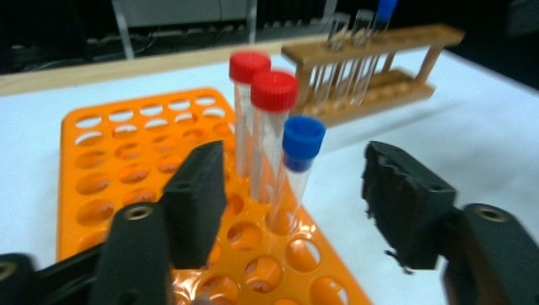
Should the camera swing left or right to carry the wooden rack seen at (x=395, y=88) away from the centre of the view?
left
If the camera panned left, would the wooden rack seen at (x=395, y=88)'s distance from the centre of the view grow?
yes
